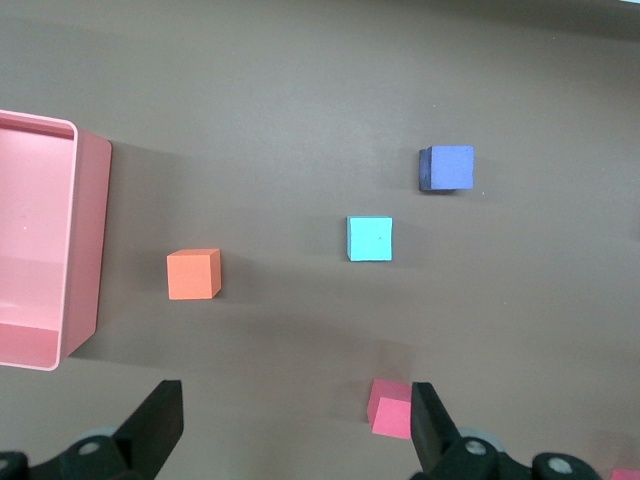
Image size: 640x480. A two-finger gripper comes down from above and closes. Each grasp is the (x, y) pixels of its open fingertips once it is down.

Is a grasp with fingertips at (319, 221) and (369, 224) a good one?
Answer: No

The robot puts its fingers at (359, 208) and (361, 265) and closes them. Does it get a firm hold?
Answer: Yes

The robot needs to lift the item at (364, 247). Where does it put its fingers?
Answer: [[341, 237], [394, 237]]

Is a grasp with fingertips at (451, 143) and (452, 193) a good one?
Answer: Yes

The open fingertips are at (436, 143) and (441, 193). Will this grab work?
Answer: Yes

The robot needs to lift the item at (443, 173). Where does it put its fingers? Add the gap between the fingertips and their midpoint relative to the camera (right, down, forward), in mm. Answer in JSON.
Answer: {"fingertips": [[427, 194], [460, 142]], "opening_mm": 87, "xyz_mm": [173, -109, 556]}

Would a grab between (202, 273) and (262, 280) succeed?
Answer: No

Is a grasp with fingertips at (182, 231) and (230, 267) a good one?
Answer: No

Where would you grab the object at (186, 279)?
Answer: [[185, 300], [210, 245]]

